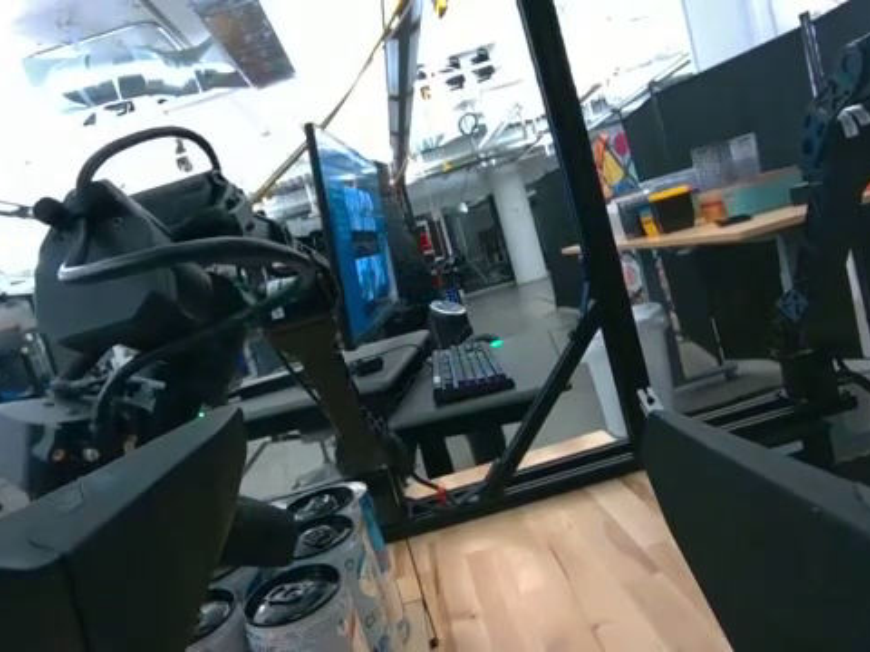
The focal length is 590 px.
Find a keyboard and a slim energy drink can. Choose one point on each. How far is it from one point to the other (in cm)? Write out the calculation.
Keyboard: at (470, 377), depth ≈ 117.4 cm
Slim energy drink can: at (301, 614), depth ≈ 29.9 cm
Difference in the image plane ≈ 20.8 cm
Depth difference = 117.4 - 29.9 = 87.5 cm
Straight-line distance = √(difference in the image plane² + depth difference²) = √(20.8² + 87.5²) = 89.9 cm
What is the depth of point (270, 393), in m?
1.37
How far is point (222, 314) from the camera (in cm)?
31.8
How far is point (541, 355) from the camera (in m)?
1.37
